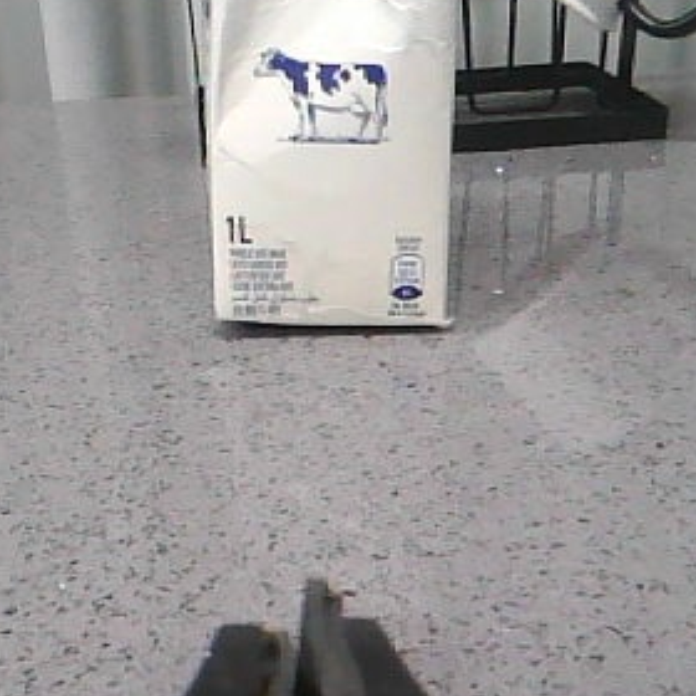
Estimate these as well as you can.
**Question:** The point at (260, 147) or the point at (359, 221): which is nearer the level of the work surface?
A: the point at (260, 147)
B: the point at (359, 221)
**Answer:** B: the point at (359, 221)

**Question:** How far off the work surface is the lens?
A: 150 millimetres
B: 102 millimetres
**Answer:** A: 150 millimetres

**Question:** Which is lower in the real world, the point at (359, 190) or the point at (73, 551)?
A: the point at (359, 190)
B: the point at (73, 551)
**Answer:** B: the point at (73, 551)

